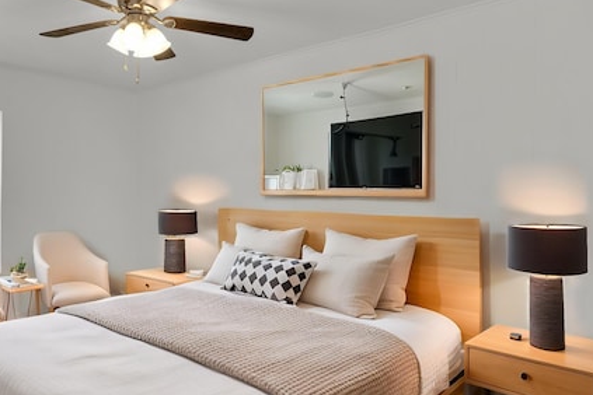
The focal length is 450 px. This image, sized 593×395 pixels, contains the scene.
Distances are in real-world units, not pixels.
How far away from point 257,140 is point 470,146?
1752 millimetres

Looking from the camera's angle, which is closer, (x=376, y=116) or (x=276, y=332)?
(x=276, y=332)

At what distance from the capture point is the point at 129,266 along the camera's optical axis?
4.92 meters

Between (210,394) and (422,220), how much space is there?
6.27 ft

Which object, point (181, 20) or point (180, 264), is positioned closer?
point (181, 20)

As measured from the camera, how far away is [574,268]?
2308 mm

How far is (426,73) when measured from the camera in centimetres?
306

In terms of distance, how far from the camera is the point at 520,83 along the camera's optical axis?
2.78 m

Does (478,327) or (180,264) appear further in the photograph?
(180,264)

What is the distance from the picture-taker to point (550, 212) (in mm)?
2710

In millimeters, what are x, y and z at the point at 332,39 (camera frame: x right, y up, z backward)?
(263, 1198, -3433)

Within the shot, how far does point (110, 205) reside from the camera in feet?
15.6

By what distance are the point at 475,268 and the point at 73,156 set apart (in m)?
3.80

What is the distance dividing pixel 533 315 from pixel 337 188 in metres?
1.50

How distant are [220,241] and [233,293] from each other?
1.11 m

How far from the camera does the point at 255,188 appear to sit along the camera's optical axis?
13.1 feet

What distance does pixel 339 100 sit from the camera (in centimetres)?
344

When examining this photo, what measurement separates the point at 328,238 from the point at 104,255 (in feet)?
9.03

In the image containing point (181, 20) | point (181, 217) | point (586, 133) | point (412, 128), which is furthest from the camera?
point (181, 217)

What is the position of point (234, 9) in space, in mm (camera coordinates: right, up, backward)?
(-393, 1181, -2754)

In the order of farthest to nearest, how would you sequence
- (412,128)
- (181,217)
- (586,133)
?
(181,217), (412,128), (586,133)

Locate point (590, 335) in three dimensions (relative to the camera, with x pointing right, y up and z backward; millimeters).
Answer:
(1530, -723, -2613)

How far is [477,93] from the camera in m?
2.92
